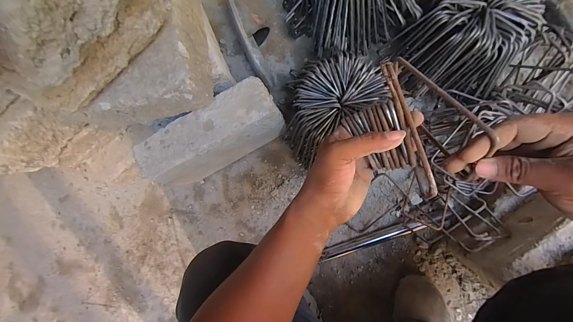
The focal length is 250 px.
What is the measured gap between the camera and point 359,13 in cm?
49.0

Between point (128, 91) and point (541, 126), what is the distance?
17.71 inches

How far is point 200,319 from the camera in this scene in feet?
0.794

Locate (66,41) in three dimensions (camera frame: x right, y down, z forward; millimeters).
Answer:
(-207, -113, 238)

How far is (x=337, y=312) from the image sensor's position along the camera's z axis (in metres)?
0.581

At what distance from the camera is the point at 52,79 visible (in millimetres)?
254

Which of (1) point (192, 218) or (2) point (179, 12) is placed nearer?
(2) point (179, 12)

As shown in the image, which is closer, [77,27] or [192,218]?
[77,27]

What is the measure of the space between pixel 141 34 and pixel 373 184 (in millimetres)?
514

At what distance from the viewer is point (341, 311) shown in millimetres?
581

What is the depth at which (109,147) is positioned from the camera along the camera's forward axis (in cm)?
60.9

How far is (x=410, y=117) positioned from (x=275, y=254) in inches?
7.16

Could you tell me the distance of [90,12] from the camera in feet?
0.785

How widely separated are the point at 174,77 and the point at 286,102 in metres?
0.328

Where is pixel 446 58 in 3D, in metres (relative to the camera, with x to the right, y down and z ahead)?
(0.289, -0.186, 0.457)

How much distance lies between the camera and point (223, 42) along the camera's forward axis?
0.656 meters

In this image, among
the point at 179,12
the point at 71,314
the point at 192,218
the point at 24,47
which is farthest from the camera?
the point at 71,314

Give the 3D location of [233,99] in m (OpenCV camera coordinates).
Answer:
(-0.091, -0.106, 0.434)

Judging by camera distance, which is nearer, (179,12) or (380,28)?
(179,12)

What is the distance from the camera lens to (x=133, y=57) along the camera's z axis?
34.0cm

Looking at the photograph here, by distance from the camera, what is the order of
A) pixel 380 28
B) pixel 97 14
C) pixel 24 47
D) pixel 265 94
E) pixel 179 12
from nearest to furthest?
1. pixel 24 47
2. pixel 97 14
3. pixel 179 12
4. pixel 265 94
5. pixel 380 28

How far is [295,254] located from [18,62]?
1.018ft

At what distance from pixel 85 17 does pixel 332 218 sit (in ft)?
1.004
